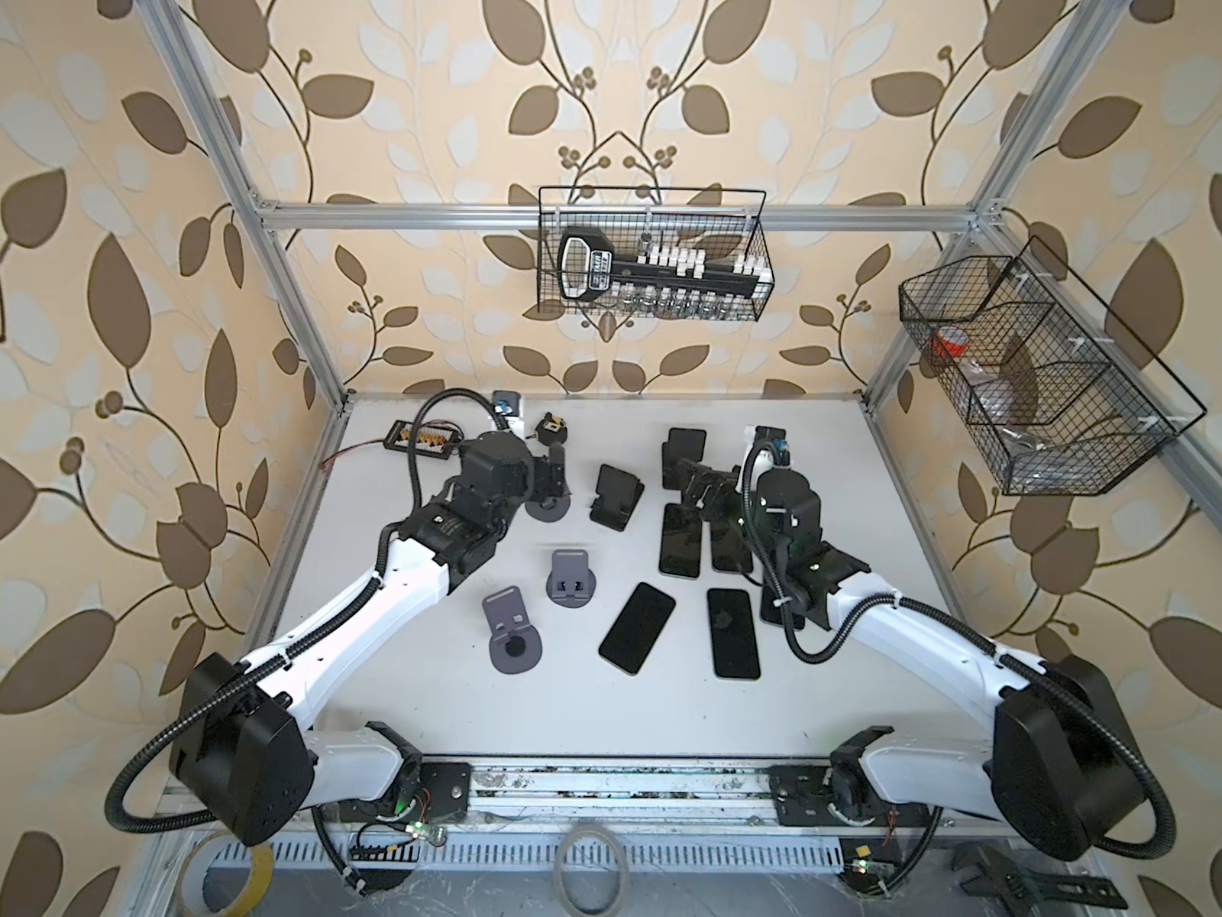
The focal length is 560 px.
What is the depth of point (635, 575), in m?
0.96
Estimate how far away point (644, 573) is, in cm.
96.6
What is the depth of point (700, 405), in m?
1.23
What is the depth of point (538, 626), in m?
0.92
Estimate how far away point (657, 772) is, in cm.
78.0
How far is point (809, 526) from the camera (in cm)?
61.3
